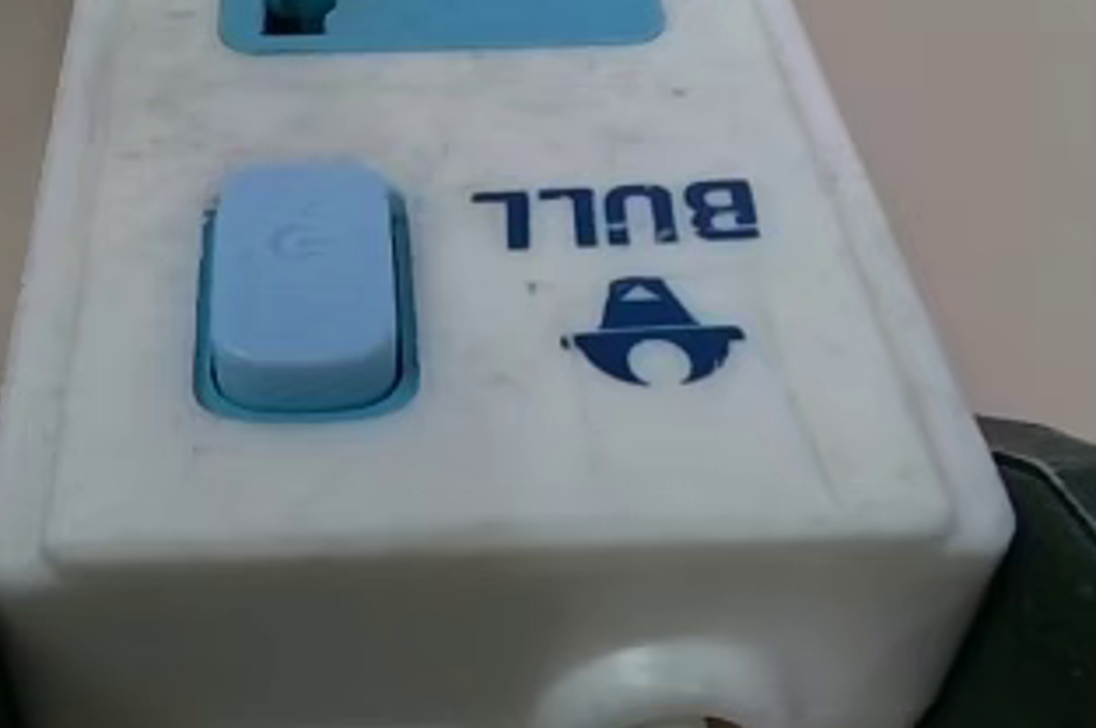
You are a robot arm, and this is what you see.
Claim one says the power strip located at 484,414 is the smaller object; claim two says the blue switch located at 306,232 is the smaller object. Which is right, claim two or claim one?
claim two

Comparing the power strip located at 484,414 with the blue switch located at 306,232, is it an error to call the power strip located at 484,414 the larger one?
no

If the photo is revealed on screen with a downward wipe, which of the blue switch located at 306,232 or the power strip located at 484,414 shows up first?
the blue switch

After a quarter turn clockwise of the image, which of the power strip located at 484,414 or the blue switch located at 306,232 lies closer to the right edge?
the blue switch

